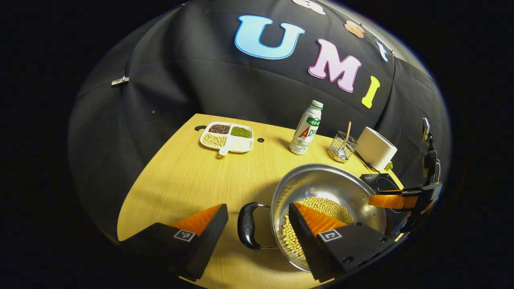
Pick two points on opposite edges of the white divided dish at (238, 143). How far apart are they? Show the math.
Actual span ~ 16.5 cm
Opposite edges: (200, 135), (253, 142)
Apparent span = sqrt((253 - 200)**2 + (142 - 135)**2) = 53 px
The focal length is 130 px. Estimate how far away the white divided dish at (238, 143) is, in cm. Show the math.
Depth = focal length * actual span / apparent span = 130 * 16.5 / 53 = 40.5 cm
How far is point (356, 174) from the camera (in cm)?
39.0
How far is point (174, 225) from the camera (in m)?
0.075
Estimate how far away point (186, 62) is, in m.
0.371
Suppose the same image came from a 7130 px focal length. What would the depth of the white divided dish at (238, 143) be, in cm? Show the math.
Depth = focal length * actual span / apparent span = 7130 * 16.5 / 53 = 2219.7 cm
